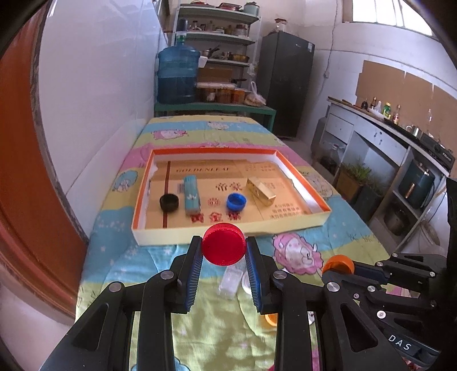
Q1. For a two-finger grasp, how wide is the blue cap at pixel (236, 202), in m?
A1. 0.031 m

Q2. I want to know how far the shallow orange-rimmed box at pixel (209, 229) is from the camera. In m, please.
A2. 0.115 m

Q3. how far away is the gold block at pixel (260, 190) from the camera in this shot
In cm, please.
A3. 29.7 cm

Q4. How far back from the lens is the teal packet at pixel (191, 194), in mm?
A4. 275 mm

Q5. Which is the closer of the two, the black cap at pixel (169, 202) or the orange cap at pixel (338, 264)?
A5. the orange cap

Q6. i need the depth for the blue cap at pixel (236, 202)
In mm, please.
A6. 289 mm

